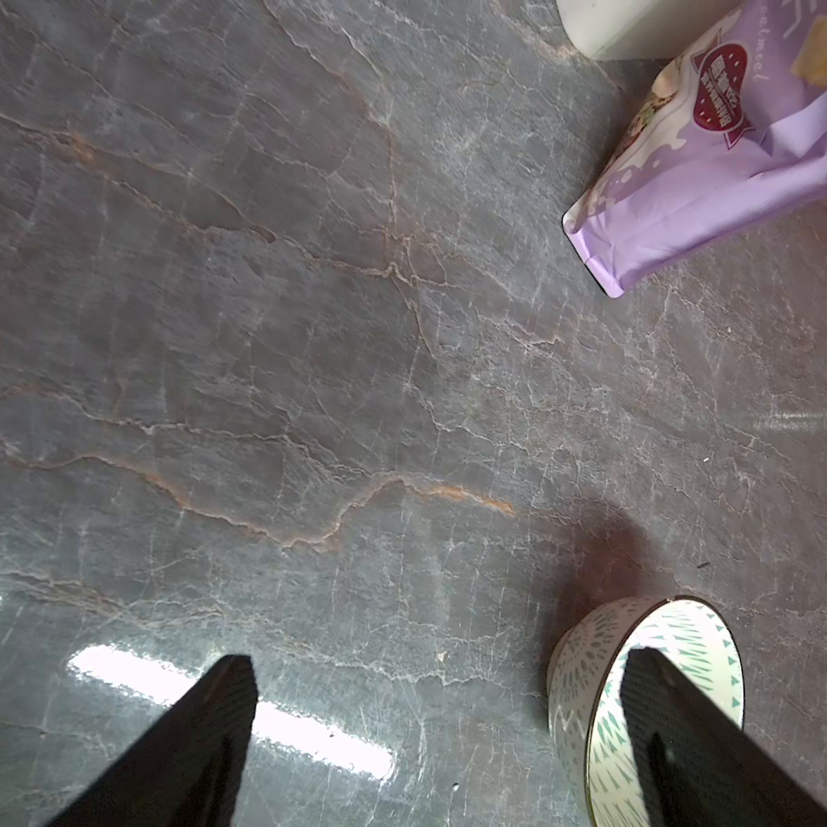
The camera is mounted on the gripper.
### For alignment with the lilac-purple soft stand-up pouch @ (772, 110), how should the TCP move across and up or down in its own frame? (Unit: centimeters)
Right: 13.5cm, up: 10.5cm.

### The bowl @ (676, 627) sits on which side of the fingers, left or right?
Right.

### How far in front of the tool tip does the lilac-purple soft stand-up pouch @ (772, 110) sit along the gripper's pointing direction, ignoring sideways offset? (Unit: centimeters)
Approx. 15.6cm.

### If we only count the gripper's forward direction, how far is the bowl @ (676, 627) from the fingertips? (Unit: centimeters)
Approx. 11.7cm.

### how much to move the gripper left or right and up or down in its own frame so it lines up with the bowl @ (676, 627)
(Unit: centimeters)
Right: 13.2cm, down: 12.9cm.

